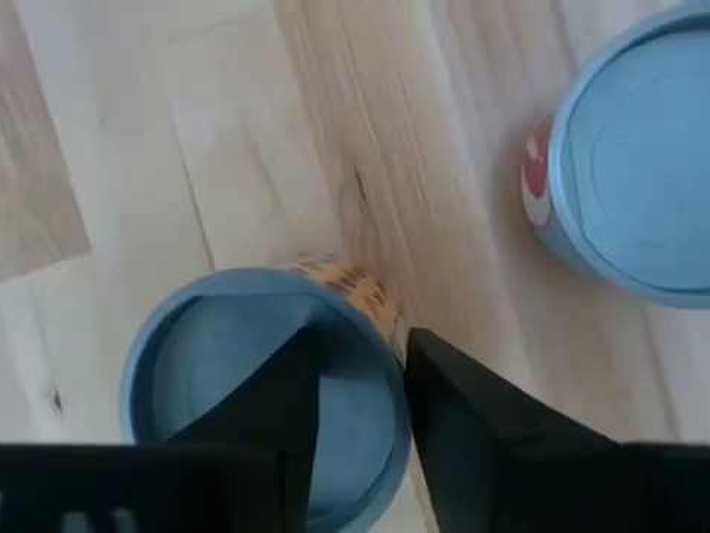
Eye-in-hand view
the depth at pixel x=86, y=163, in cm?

Roughly 13.3 centimeters from the viewpoint.

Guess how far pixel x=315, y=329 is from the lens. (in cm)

Close to 9.8 centimeters.

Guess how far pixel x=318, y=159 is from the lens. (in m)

Estimated at 0.129 meters.

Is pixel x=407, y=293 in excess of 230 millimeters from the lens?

No

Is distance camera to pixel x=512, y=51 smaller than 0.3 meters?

Yes

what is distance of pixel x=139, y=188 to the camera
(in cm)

Looks like 13.4 centimeters.

